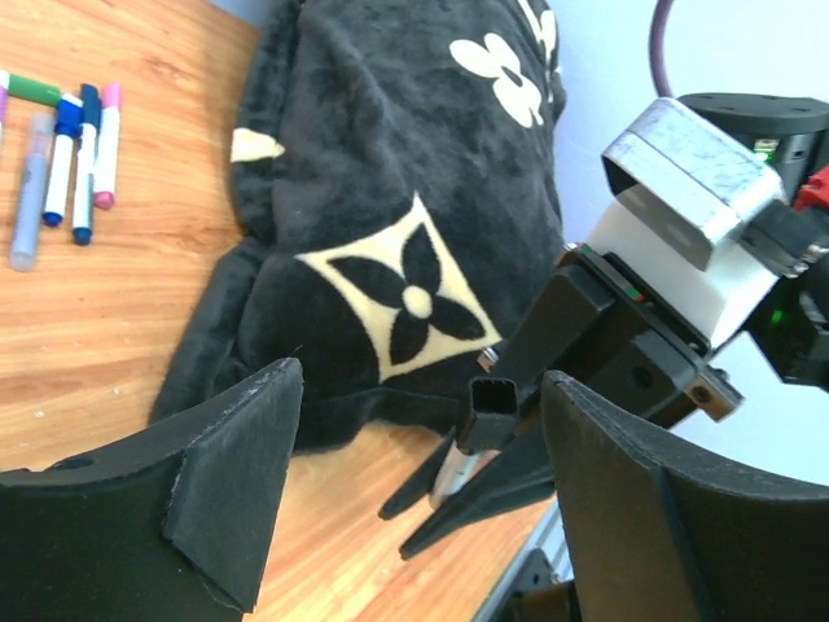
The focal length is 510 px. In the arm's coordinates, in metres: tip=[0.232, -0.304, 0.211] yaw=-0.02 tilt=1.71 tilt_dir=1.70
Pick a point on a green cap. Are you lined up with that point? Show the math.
Green cap: pixel (21, 87)
Spot straight below the gripper: (97, 574)
Offset right in the picture ~ -0.191 m
Offset up in the picture ~ 0.233 m
Picture right, in the arm's axes = (cos(yaw), sin(yaw)) = (cos(-0.02), sin(-0.02)) = (1.000, -0.020)
Picture up, in the arm's axes = (-sin(yaw), cos(yaw)) = (0.020, 1.000)
Move = offset right * picture right + offset up * picture up = -0.191 * (1.000, -0.020) + 0.233 * (0.020, 1.000) = (-0.186, 0.237) m
New position = tip + move = (0.232, -0.304) + (-0.186, 0.237) = (0.046, -0.067) m
Length of the move = sqrt((-0.186)**2 + 0.237**2) = 0.301 m
Lined up (within 0.02 m)? 0.301 >= 0.02, so no
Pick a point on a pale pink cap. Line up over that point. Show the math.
Pale pink cap: pixel (110, 97)
Spot straight below the gripper: (97, 574)
Offset right in the picture ~ -0.161 m (measured parallel to the ground, though from here the point appears right of the landing spot)
Offset up in the picture ~ 0.285 m
Picture right, in the arm's axes = (cos(yaw), sin(yaw)) = (cos(-0.02), sin(-0.02)) = (1.000, -0.020)
Picture up, in the arm's axes = (-sin(yaw), cos(yaw)) = (0.020, 1.000)
Move = offset right * picture right + offset up * picture up = -0.161 * (1.000, -0.020) + 0.285 * (0.020, 1.000) = (-0.155, 0.288) m
New position = tip + move = (0.232, -0.304) + (-0.155, 0.288) = (0.077, -0.016) m
Length of the move = sqrt((-0.155)**2 + 0.288**2) = 0.327 m
Lined up already (within 0.02 m)? 0.327 >= 0.02, so no
